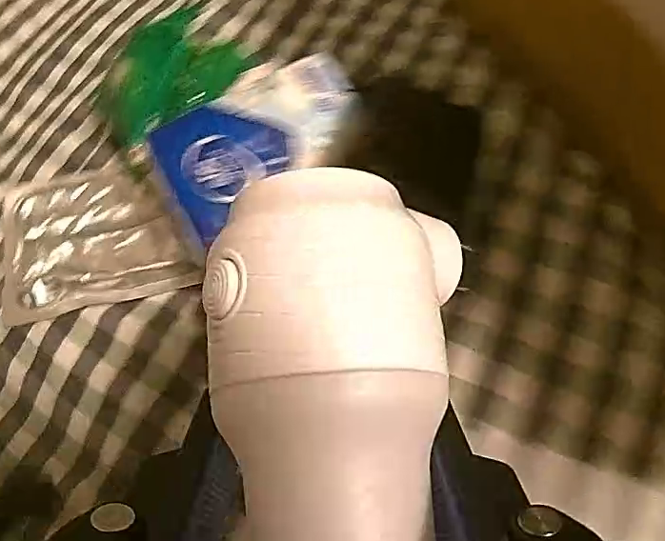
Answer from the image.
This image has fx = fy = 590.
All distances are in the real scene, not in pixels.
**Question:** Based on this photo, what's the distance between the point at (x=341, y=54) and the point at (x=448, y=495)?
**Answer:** 22 cm.

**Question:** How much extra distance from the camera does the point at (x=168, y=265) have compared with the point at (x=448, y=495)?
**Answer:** 13 cm.

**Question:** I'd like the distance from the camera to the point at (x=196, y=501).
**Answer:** 8 cm.

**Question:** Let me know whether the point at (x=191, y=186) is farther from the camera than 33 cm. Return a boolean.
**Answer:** False

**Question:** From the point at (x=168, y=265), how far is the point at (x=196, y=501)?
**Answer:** 15 cm.

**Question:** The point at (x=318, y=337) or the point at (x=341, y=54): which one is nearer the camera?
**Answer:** The point at (x=318, y=337).

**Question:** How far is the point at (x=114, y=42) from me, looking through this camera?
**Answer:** 30 cm.

